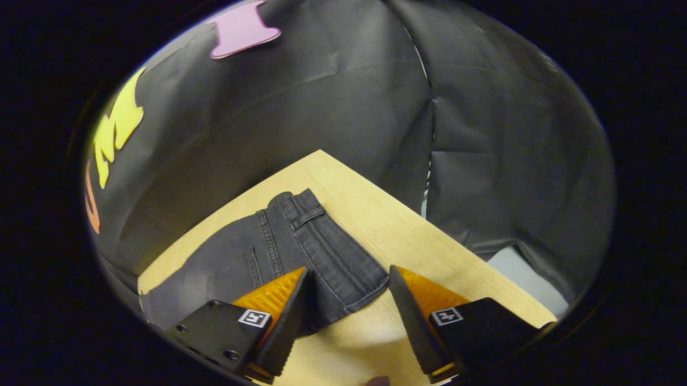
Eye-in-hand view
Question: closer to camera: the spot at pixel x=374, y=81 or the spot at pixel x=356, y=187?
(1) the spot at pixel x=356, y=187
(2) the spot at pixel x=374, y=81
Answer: 1

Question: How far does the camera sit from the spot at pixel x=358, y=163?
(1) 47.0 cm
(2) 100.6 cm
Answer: 1

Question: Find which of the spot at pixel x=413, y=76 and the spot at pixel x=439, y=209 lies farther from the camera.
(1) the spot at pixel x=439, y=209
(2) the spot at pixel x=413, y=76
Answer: 1

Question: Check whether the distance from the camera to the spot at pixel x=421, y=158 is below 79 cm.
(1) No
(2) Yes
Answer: 2

